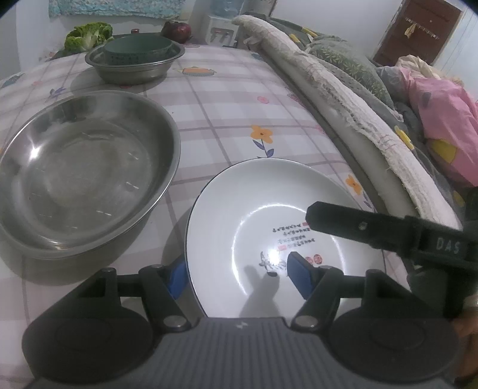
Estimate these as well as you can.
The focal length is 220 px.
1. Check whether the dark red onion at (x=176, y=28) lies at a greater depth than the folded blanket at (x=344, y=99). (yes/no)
yes
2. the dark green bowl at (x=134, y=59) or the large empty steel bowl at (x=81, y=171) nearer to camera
the large empty steel bowl
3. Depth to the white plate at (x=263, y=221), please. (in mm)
190 mm
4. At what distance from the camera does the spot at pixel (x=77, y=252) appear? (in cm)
10.8 cm
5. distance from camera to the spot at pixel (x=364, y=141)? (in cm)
31.9 cm
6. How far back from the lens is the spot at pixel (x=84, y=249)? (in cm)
11.2 cm
